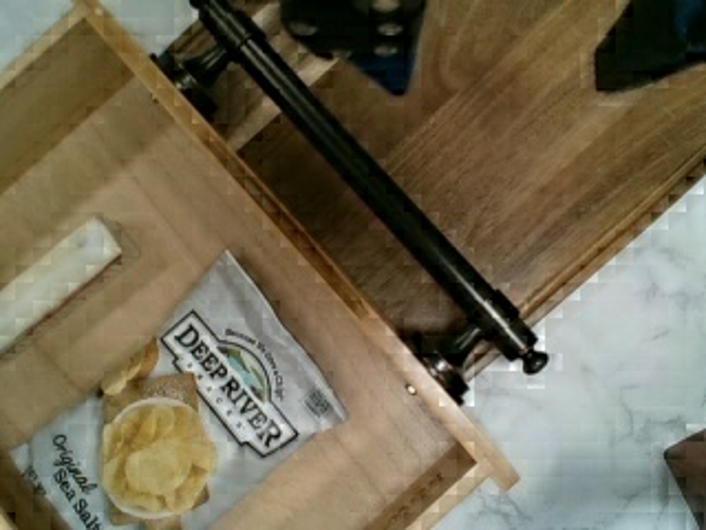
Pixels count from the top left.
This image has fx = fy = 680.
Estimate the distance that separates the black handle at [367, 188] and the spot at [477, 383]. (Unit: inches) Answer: 6.3 in
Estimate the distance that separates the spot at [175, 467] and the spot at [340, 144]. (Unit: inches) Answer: 8.3 in
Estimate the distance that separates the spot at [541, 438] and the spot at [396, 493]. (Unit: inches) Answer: 4.1 in
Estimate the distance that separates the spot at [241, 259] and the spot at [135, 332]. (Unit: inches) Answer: 3.3 in
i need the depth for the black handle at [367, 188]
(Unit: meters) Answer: 0.391 m
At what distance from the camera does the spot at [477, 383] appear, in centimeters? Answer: 45.8 cm
